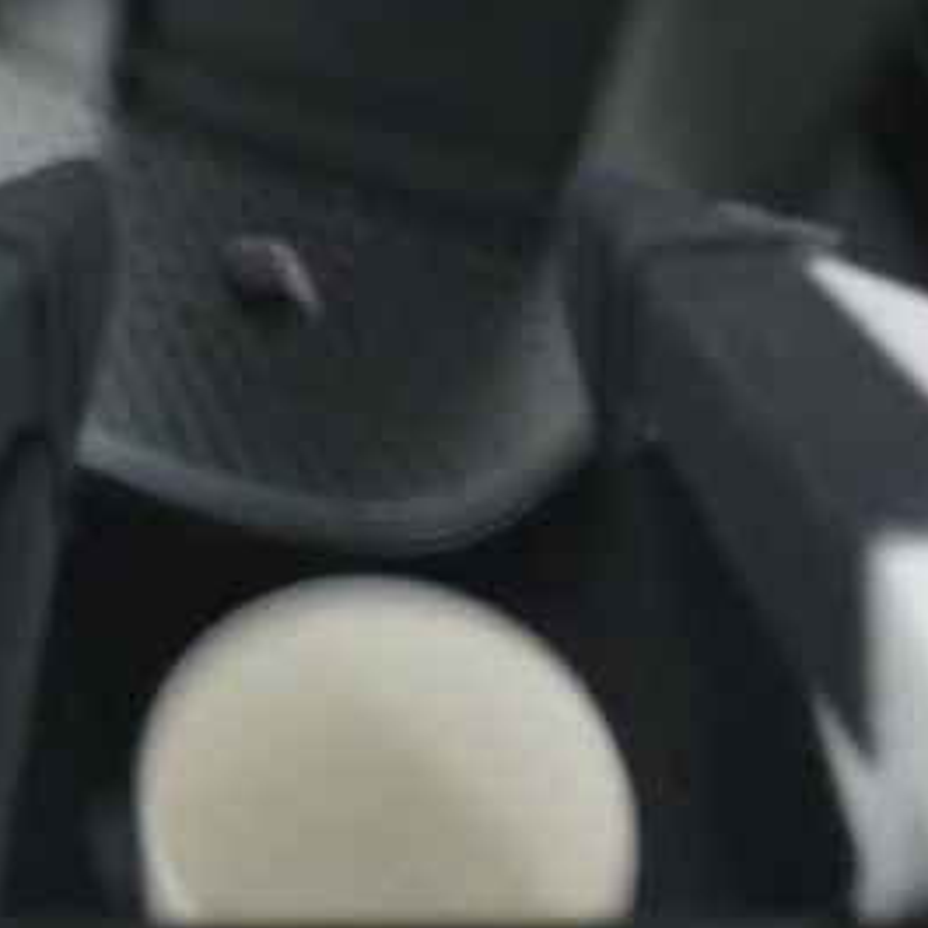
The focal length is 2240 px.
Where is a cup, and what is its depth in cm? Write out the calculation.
Location: (365, 751)
Opposite edges: (141, 751), (618, 751)
Size in pixels = 618 - 141 = 477 px
Physical size ≈ 8.0 cm
Depth = focal length × physical size / size in pixels = 2240 × 8.0 / 477 = 37.6 cm
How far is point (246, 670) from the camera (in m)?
0.39
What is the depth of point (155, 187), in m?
0.52
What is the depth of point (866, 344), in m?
0.09
